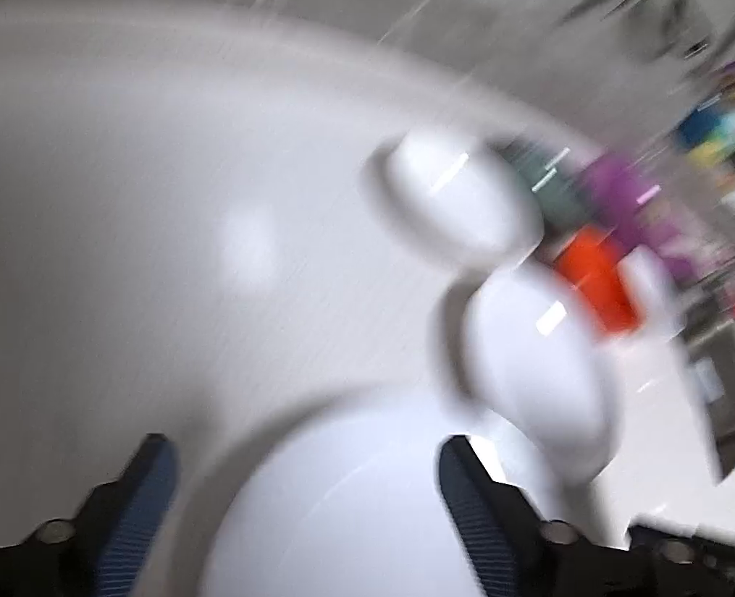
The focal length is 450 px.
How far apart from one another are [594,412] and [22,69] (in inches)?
21.80

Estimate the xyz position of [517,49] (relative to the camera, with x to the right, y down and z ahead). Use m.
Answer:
(0.167, -0.269, 0.412)

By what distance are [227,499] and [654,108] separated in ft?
2.318

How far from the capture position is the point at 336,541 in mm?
187

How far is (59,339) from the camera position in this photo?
0.174m

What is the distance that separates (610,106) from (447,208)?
1.118ft

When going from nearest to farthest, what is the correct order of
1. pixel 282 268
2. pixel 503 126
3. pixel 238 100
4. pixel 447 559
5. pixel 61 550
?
1. pixel 61 550
2. pixel 447 559
3. pixel 282 268
4. pixel 238 100
5. pixel 503 126

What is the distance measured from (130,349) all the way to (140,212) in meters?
0.090

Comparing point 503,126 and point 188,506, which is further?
point 503,126

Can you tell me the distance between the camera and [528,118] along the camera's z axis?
50.1 cm

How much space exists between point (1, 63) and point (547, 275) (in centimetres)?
52.7

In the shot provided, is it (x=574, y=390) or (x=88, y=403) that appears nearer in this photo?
(x=88, y=403)

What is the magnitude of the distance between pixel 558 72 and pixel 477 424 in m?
0.420

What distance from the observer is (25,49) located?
9.65 inches

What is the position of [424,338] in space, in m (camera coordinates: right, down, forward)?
(0.037, 0.025, 0.290)

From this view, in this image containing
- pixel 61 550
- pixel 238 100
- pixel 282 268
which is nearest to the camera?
pixel 61 550

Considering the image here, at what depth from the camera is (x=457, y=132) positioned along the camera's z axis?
485 millimetres

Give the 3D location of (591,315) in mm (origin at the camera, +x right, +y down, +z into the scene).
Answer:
(226, 12, 412)

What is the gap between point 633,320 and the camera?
1.311 feet

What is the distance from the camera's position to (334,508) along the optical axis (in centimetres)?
19.7

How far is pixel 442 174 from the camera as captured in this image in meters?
0.425

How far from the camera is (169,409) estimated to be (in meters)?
0.186

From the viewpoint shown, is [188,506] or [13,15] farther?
[13,15]
